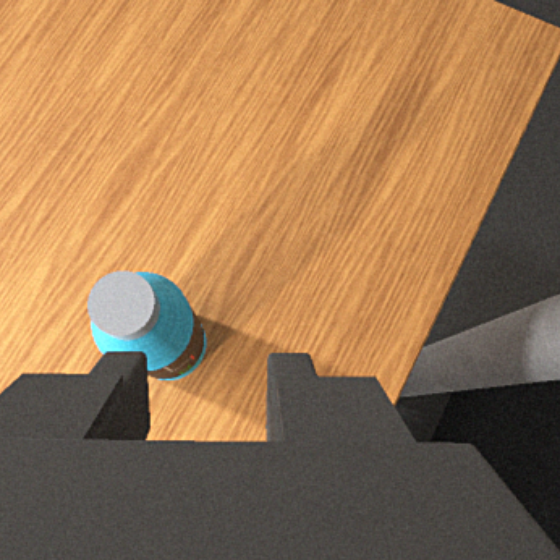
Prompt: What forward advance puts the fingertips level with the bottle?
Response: Roughly 88 millimeters.

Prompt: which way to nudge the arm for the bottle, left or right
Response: I'd say left.

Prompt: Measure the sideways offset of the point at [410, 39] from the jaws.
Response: My estimate is 142 millimeters to the right.

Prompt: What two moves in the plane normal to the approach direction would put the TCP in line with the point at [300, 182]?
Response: Translate 50 millimeters to the right and 47 millimeters up.

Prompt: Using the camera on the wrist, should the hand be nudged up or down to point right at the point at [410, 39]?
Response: Needs to go up.

